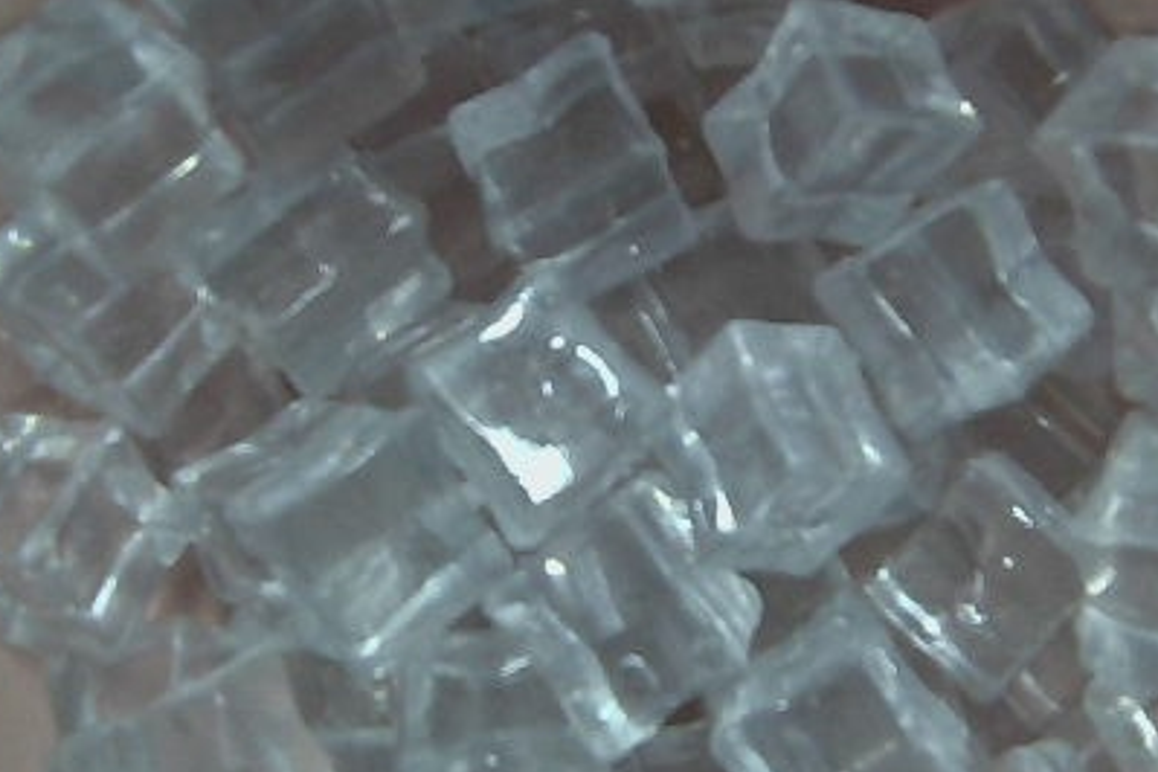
The ice cube at pixel 848,114: how wide? Answer in a sentence.
Answer:
The span of the ice cube at pixel 848,114 from edge to edge is 3.2 cm.
Work out how far the ice cube at pixel 848,114 is from the camera's viewpoint. Answer in a sentence.
Answer:
The camera is separated from the ice cube at pixel 848,114 by 16.1 cm.
